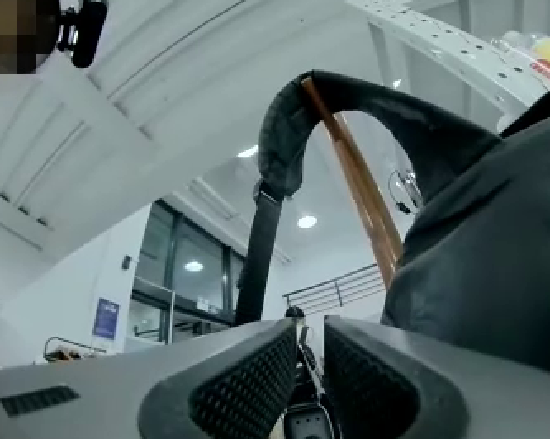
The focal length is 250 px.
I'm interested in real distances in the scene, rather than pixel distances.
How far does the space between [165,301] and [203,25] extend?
3688 millimetres

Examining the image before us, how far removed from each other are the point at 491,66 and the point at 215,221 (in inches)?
210.83

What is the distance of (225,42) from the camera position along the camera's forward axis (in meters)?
1.192

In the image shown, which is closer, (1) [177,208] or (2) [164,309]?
(2) [164,309]

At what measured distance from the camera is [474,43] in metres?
0.180

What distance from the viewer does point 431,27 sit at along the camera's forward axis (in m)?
0.231

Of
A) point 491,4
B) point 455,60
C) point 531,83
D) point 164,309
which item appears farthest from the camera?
point 164,309

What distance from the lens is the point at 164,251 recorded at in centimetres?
430.7

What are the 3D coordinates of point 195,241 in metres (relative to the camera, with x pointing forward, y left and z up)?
(5.084, 1.611, -0.464)

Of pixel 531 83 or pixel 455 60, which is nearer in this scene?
pixel 531 83

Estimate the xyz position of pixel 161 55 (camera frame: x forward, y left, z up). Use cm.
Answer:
(120.8, 67.7, 91.0)

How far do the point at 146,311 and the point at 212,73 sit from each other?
3.486m

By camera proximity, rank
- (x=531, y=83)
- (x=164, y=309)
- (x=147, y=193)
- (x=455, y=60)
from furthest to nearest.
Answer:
(x=164, y=309)
(x=147, y=193)
(x=455, y=60)
(x=531, y=83)

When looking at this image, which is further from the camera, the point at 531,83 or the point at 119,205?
the point at 119,205

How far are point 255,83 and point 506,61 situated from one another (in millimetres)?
1465

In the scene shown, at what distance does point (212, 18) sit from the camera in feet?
3.570

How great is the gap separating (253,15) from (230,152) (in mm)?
798

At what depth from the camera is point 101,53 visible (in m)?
1.144

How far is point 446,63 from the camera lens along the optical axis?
0.690 feet

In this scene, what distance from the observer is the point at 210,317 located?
4.469 metres

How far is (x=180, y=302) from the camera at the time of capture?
397.1 centimetres

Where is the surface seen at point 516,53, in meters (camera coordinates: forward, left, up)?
(0.149, -0.240, 0.163)

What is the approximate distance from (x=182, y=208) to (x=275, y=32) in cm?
414.2
